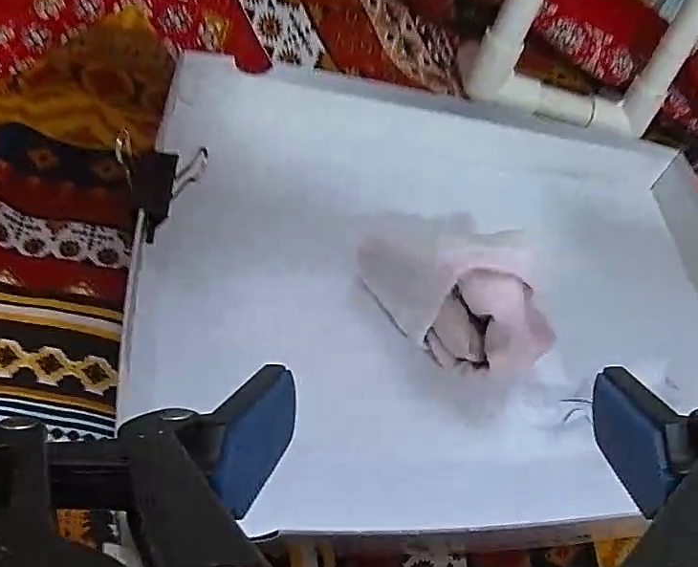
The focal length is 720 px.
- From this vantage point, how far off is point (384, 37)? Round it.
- That's 41 cm.
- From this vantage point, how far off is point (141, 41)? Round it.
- That's 34 cm.
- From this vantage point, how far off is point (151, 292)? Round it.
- That's 26 cm.
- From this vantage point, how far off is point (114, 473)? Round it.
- That's 9 cm.
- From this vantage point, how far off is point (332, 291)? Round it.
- That's 30 cm.
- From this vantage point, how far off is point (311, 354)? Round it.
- That's 28 cm.
